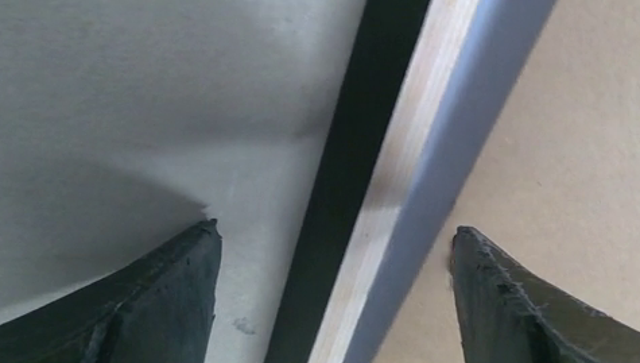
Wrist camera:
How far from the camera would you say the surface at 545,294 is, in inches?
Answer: Roughly 3.8 inches.
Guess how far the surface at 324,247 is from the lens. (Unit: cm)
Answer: 16.8 centimeters or so.
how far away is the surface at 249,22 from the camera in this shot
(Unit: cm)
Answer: The camera is 11.9 centimeters from the surface at 249,22.
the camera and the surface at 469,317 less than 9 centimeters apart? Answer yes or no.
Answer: No.
